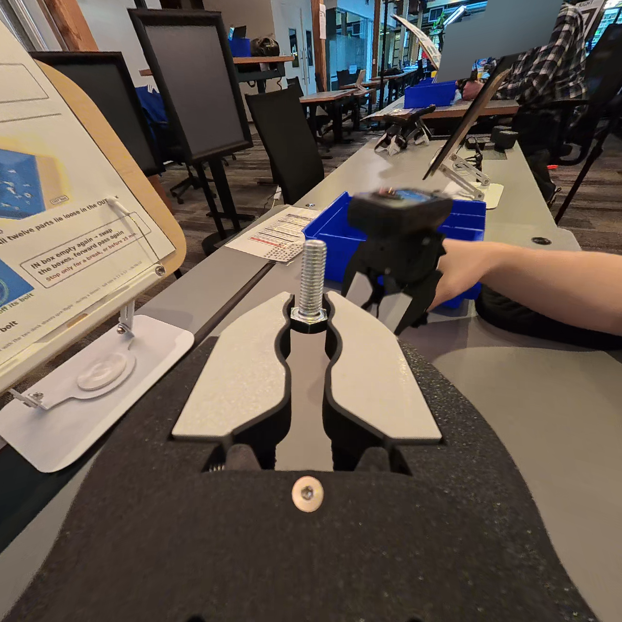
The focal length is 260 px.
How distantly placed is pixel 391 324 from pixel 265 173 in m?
4.160

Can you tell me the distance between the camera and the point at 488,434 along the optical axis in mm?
65

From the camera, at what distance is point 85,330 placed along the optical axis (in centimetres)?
26.0

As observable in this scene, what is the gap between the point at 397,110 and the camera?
65.85 inches

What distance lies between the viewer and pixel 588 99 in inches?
59.76

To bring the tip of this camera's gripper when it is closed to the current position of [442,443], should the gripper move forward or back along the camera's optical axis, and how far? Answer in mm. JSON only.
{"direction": "back", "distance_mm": 81}

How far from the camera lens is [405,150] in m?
1.362

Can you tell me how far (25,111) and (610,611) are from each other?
0.635 m

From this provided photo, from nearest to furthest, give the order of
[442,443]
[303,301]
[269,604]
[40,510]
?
[269,604], [442,443], [303,301], [40,510]

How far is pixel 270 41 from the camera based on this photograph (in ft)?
7.666

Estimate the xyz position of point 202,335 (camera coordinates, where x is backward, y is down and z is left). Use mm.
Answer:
(-433, 40, 180)

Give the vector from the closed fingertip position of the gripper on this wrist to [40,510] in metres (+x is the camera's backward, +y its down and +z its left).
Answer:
(-0.119, 0.209, 0.272)

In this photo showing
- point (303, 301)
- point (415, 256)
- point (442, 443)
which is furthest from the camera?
point (415, 256)

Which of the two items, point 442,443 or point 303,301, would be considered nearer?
point 442,443

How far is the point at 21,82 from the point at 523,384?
622mm

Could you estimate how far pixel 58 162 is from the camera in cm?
26.4

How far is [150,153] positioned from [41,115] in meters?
0.778

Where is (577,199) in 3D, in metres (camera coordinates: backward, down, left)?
(-2.282, -0.976, -2.330)

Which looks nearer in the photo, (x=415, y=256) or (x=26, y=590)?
(x=26, y=590)

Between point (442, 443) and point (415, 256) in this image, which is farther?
point (415, 256)

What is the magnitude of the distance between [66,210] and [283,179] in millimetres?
998

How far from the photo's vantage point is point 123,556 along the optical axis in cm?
4.1

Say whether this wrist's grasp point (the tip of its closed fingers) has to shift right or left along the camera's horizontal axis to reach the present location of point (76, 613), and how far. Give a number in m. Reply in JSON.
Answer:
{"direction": "left", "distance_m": 0.032}

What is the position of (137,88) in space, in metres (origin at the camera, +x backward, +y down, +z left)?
(-2.760, -2.349, 1.838)

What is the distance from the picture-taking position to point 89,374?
1.219ft

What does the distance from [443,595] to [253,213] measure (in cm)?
295.8

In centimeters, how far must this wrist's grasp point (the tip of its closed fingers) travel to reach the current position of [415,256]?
14.3
